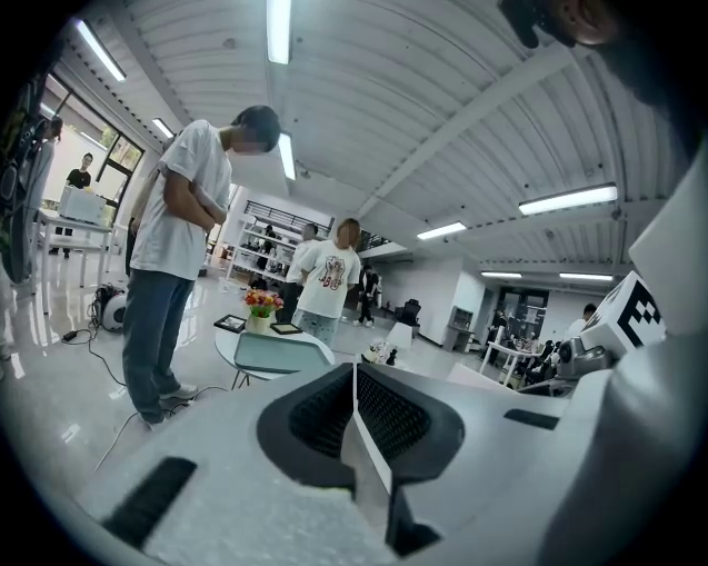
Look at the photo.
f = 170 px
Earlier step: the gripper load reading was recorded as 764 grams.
How much more remote from the camera is the tray seen at (273, 350) than point (409, 388)? Roughly is fine.
=> 0.5 metres
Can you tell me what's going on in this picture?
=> A fisheye view from a robot or gripper shows a bright indoor workspace with several people standing around and a small round table nearby.
Point (456, 198) is how far from point (449, 343)? Roughly is fine.
=> 3.8 metres
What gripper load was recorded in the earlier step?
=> The recorded gripper load was 764 grams.
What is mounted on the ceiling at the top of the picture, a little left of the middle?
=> It is a long, lit ceiling light.
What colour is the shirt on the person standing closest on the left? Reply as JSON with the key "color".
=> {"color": "white"}
